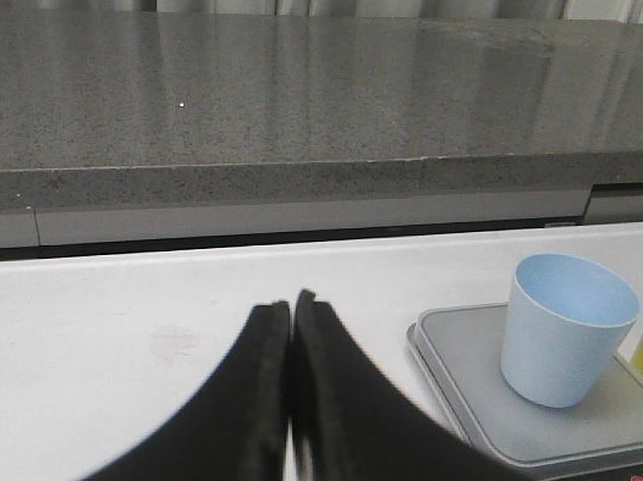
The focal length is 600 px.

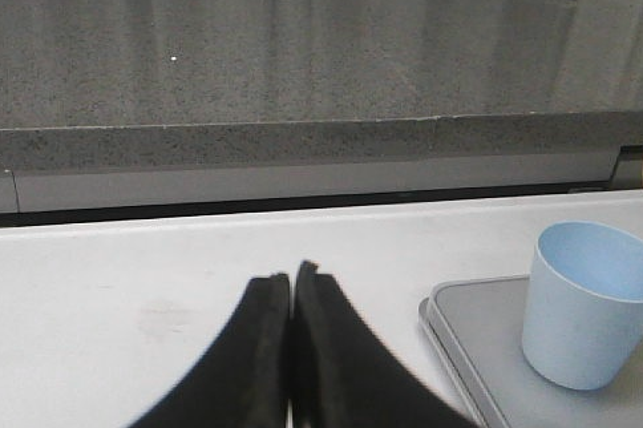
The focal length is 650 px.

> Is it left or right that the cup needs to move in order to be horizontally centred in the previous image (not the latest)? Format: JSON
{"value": "left"}
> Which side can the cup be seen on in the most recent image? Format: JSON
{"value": "right"}
